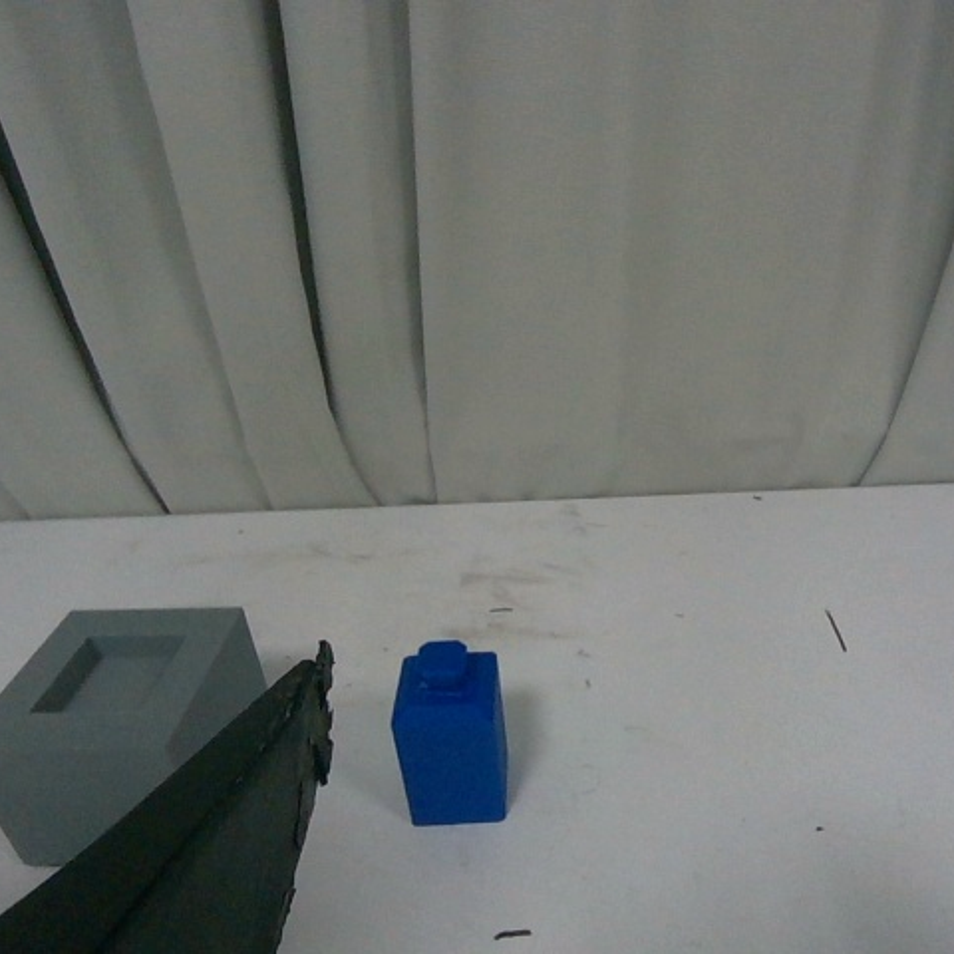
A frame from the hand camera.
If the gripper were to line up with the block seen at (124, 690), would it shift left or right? left
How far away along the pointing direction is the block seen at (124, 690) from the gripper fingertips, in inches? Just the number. 7.7
